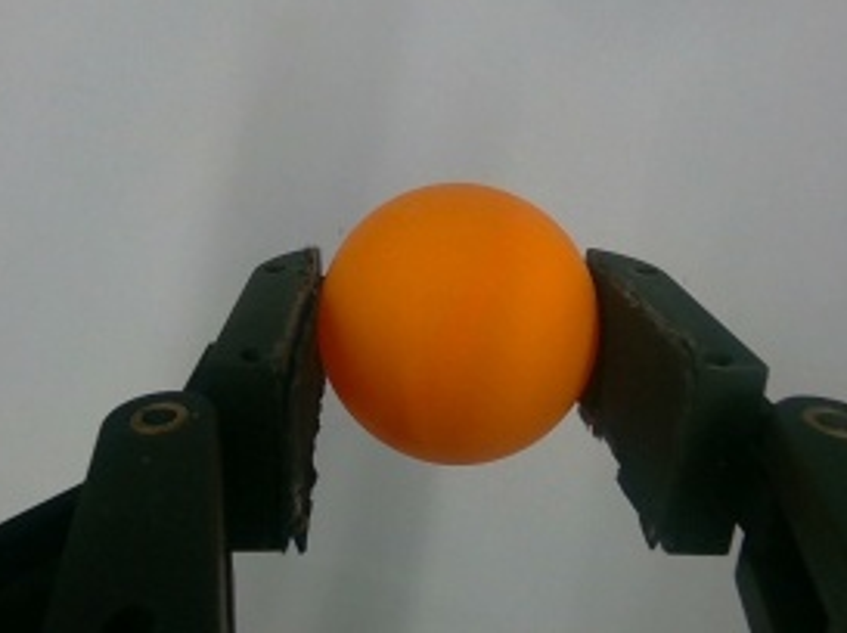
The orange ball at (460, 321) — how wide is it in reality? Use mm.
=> 33 millimetres wide.
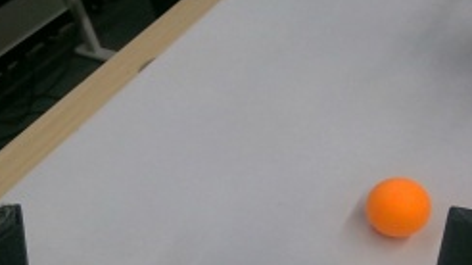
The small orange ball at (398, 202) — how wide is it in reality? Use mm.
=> 39 millimetres wide.
